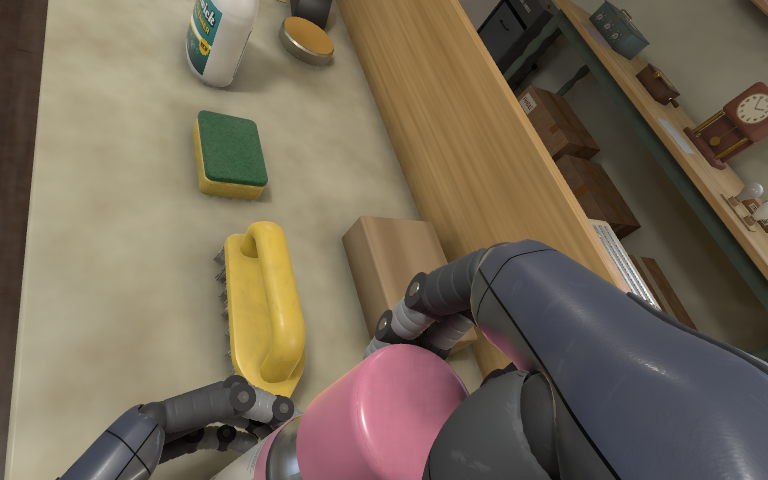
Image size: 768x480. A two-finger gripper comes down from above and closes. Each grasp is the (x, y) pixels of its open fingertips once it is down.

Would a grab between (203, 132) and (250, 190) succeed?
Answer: No

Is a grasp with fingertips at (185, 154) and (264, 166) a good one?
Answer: Yes

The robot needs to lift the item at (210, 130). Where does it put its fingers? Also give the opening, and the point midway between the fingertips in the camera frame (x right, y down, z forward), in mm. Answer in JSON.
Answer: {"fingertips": [[188, 175], [266, 191]], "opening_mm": 83, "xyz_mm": [-167, -60, 487]}

